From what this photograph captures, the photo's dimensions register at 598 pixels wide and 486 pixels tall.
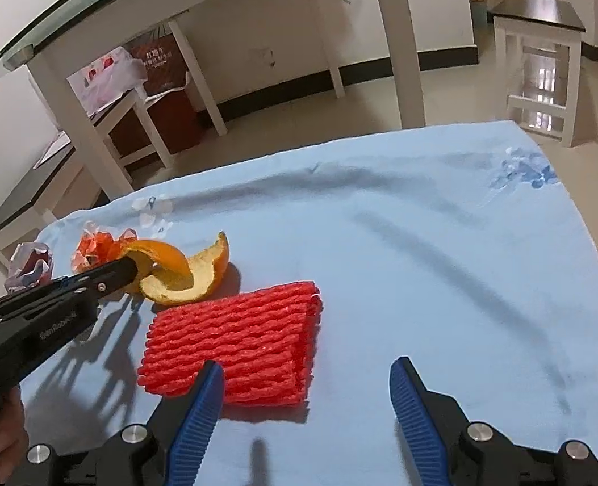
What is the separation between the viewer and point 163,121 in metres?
1.503

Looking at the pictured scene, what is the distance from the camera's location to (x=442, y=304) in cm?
15.6

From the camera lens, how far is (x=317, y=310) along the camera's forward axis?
0.171 meters

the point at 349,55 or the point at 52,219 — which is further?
the point at 349,55

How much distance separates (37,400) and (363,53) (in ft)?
5.887

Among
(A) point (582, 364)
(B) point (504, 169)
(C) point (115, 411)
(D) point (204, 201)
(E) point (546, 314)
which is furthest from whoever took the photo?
(D) point (204, 201)

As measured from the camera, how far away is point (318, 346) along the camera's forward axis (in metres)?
0.162

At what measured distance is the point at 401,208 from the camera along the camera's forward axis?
0.687 feet

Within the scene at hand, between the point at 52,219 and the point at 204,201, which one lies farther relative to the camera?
the point at 52,219

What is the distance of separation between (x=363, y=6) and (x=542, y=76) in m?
0.978

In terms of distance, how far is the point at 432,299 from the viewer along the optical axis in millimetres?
160

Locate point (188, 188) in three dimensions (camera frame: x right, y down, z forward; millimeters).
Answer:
(-94, -47, 286)

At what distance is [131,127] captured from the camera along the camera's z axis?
148.0cm

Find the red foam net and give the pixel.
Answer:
(233, 347)

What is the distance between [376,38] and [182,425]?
5.966ft

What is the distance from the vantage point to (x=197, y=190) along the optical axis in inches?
11.01

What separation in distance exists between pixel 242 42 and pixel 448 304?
1681 mm

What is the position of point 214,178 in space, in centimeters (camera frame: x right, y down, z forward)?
(-7.0, -5.4, 28.3)
